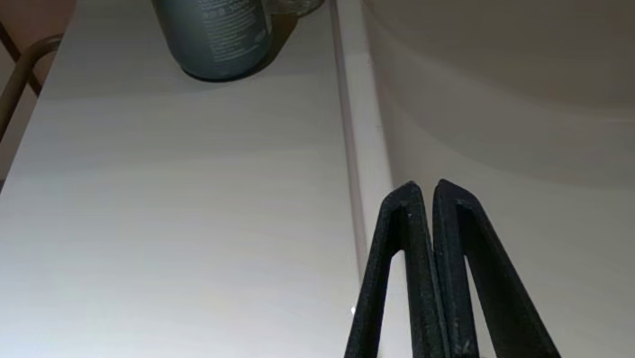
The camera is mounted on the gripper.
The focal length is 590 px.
Prompt: Which is the far one, pixel (396, 53) or pixel (68, 279)?
Response: pixel (396, 53)

Prompt: From this vantage point, how far off is pixel (242, 93), in m?
Response: 0.438

Prompt: How far does the camera sit from pixel (70, 109), in m?
Response: 0.445

Prompt: What's the depth of pixel (113, 236) in this frame, in m?
Response: 0.358

Prompt: Pixel (209, 302) is how far from the camera, in m?
Response: 0.317

Prompt: I want to know how far pixel (114, 22) is from the camera. (in m)
Response: 0.524

Prompt: What's the distance between pixel (68, 279) and pixel (113, 236), in m?
Response: 0.035

